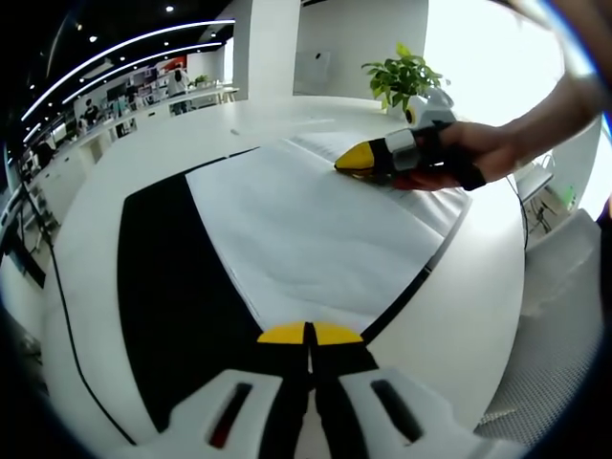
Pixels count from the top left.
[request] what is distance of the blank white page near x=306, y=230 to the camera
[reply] about 0.182 metres
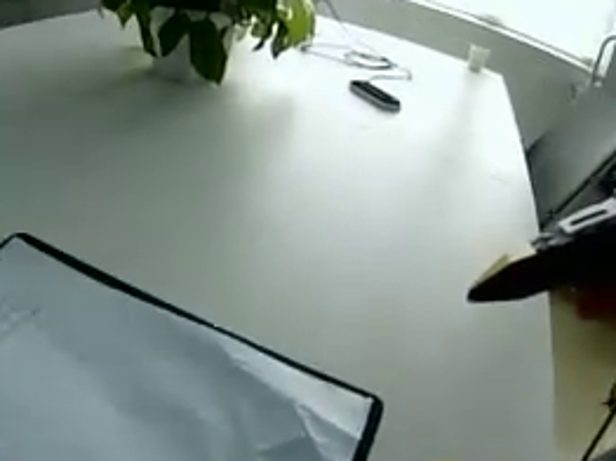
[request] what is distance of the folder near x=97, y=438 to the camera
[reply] about 0.230 metres
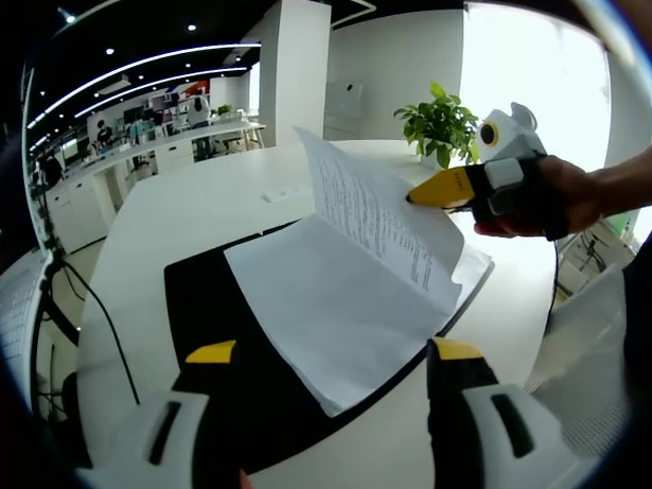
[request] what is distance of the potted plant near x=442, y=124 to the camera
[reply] about 0.687 metres
